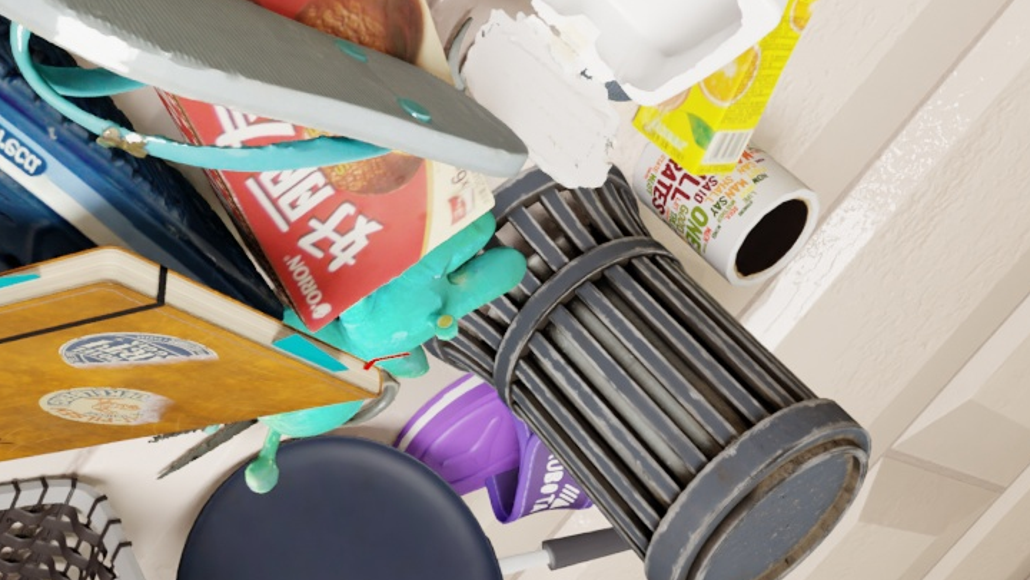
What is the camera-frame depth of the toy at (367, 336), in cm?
69.7
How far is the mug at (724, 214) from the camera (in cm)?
83.2
